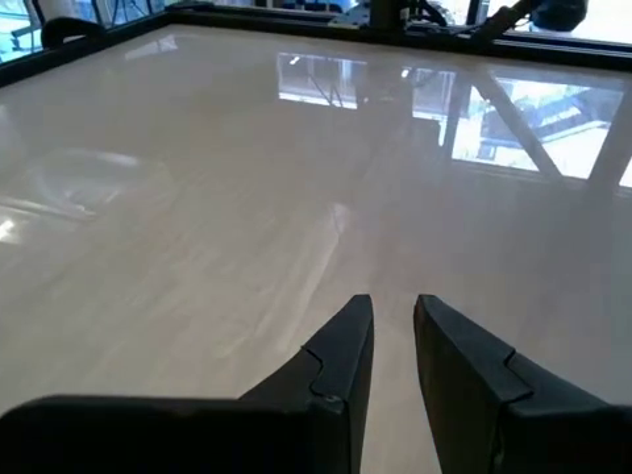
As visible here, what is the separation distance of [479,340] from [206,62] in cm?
58.5

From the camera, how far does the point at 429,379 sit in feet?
0.265

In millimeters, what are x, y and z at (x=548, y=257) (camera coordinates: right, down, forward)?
(152, 13, 269)

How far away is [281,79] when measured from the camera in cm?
52.7

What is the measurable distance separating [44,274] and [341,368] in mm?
257

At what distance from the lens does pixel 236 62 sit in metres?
0.576

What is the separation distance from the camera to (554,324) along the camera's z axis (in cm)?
22.6

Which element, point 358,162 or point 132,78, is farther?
point 132,78

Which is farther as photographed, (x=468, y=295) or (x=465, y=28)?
(x=465, y=28)

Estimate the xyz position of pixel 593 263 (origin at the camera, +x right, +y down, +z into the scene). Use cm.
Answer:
(17.9, 1.7, 26.4)

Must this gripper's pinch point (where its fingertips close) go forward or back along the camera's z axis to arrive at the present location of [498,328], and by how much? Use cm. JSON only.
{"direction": "forward", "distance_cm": 11.7}

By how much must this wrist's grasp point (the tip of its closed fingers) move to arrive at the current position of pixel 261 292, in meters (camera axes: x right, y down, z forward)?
(-0.048, 0.012, 0.140)

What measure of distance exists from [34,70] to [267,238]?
0.460 m

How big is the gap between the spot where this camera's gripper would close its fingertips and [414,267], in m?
0.161

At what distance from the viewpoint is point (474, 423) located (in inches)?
2.38

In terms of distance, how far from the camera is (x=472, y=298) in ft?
0.799

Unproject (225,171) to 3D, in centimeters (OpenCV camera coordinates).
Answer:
(-7.3, -5.3, 35.5)

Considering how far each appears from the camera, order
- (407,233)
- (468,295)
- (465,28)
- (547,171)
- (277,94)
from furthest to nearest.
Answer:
(465,28) > (277,94) > (547,171) > (407,233) > (468,295)

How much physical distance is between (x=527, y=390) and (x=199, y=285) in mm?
219

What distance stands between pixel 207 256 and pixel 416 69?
422mm

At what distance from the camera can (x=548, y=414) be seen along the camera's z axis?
4.3 centimetres

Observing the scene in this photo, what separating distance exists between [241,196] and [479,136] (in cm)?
24.0

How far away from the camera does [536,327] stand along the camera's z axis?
0.225m

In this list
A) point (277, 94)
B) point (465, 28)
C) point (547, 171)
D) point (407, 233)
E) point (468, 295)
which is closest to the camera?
point (468, 295)

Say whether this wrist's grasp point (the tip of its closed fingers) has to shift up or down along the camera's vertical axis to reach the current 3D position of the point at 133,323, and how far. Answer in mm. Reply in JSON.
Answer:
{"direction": "down", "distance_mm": 26}

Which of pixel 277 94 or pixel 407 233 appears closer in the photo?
pixel 407 233

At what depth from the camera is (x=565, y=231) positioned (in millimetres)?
291
